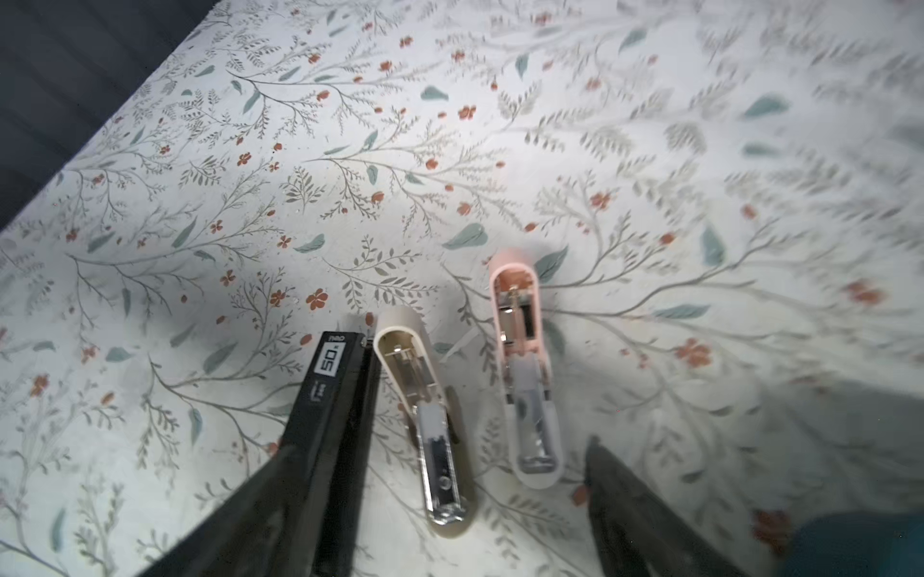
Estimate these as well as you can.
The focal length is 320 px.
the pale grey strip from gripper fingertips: 8.0 cm
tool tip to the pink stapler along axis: 6.9 cm
